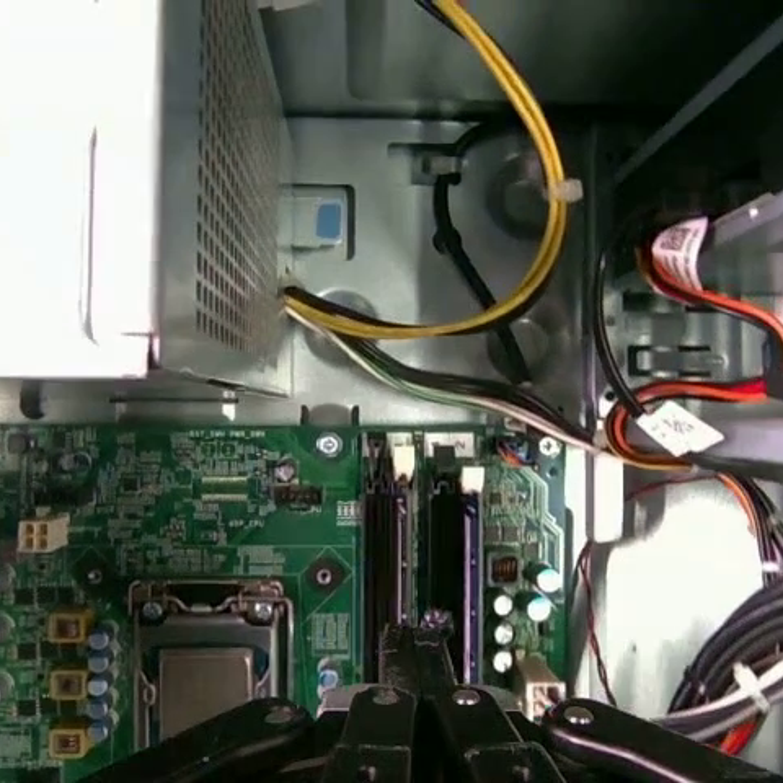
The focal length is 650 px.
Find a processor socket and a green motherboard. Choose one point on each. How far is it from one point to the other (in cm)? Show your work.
Processor socket: pixel (204, 661), depth ≈ 20.6 cm
Green motherboard: pixel (181, 491), depth ≈ 21.3 cm
Gap across the image ≈ 5.4 cm
Depth gap = 21.3 − 20.6 = 0.7 cm
Distance = √(gap across the image² + depth gap²) = √(5.4² + 0.7²) = 5.4 cm
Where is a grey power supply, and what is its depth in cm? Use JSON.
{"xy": [2, 181], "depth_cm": 7.2}
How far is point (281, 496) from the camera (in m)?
0.21
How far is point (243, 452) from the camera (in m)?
0.21
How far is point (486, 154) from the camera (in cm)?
22.8
